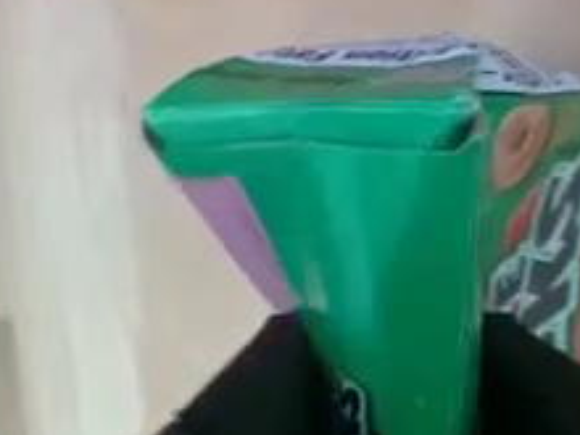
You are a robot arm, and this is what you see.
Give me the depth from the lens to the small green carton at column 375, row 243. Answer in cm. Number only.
8.0
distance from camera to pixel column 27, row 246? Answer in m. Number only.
0.249
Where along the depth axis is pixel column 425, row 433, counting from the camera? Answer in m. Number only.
0.085
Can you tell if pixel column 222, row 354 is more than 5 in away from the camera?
Yes.
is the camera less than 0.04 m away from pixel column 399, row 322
No.
